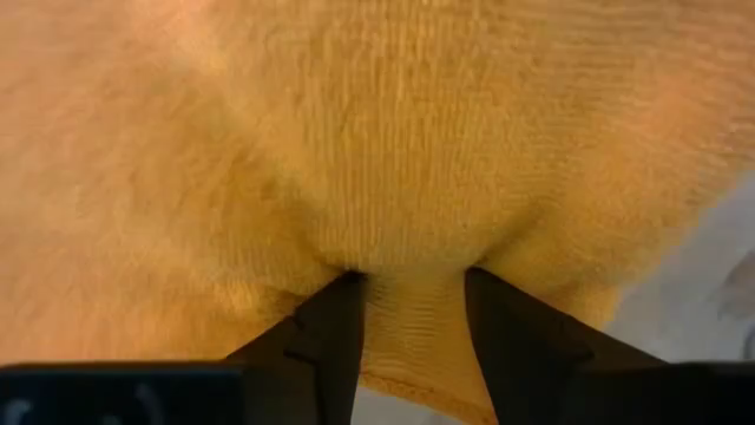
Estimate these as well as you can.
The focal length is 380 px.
How far the fingers are from the towel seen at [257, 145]? Tell me briefly.
=> It measures 57 millimetres.
